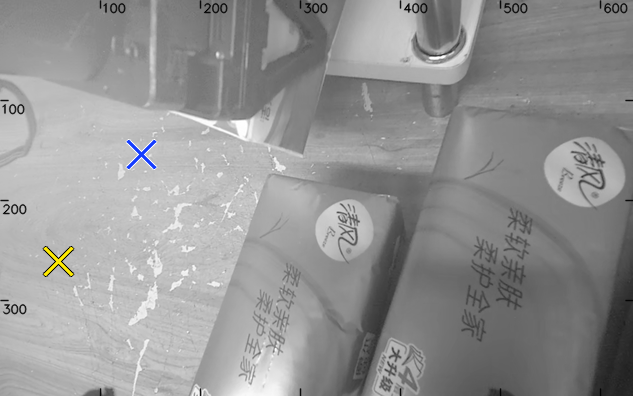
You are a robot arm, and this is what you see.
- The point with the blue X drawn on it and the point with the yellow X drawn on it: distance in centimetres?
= 12.9
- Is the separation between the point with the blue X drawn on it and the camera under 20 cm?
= No
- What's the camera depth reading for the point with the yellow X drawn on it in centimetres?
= 36.2
